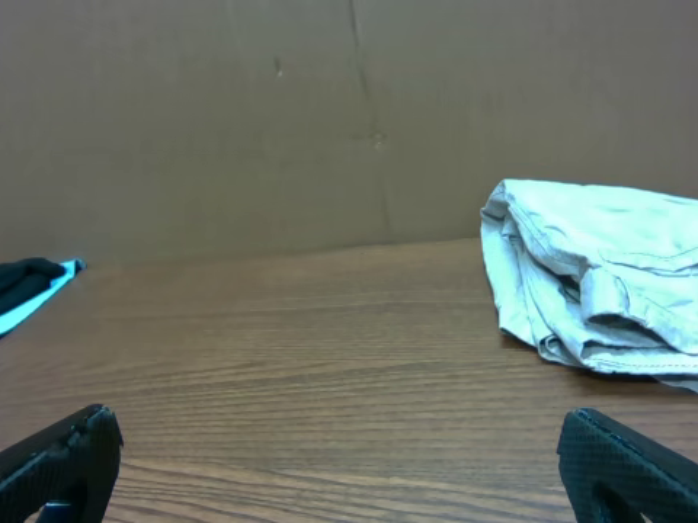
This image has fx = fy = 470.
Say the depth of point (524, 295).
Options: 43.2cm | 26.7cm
43.2cm
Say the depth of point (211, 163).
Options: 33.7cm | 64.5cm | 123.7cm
64.5cm
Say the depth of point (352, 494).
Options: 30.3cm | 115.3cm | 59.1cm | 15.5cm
30.3cm
